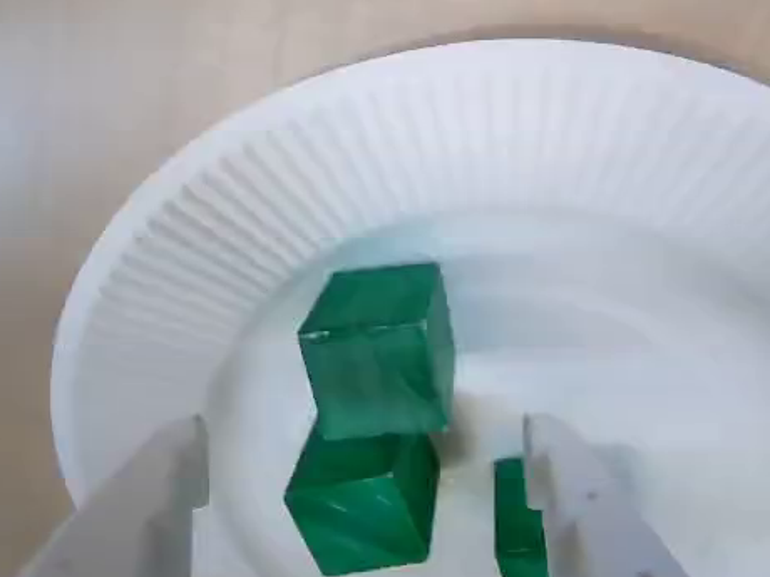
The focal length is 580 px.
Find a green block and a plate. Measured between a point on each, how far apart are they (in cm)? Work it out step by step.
Green block: at (377, 335), depth ≈ 8.9 cm
Plate: at (692, 271), depth ≈ 10.3 cm
Gap in the image plane ≈ 5.6 cm
Depth gap = 10.3 − 8.9 = 1.4 cm
Distance = √(gap in the image plane² + depth gap²) = √(5.6² + 1.4²) = 5.8 cm
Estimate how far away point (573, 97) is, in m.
0.09
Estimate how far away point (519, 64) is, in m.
0.09
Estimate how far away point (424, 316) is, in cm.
9.0
